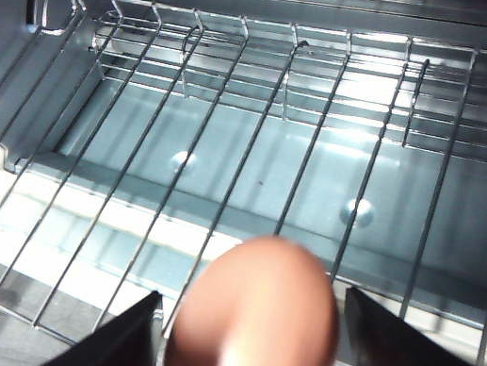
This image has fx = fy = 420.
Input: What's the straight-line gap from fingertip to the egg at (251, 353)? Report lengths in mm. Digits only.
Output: 30
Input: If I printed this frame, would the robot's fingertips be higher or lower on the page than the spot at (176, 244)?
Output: lower
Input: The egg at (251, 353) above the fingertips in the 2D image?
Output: no
